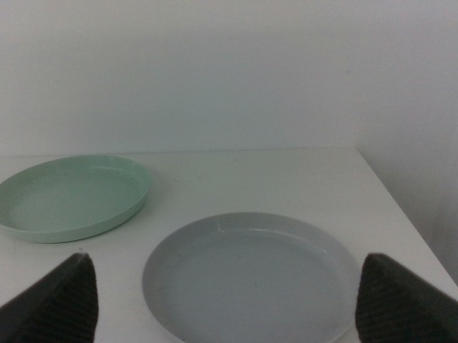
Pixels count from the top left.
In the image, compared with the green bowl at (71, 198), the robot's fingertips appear lower.
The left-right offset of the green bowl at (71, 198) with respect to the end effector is 172 mm to the left.
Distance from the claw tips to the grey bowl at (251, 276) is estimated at 281 mm.
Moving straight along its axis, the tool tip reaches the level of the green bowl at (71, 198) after 391 mm.
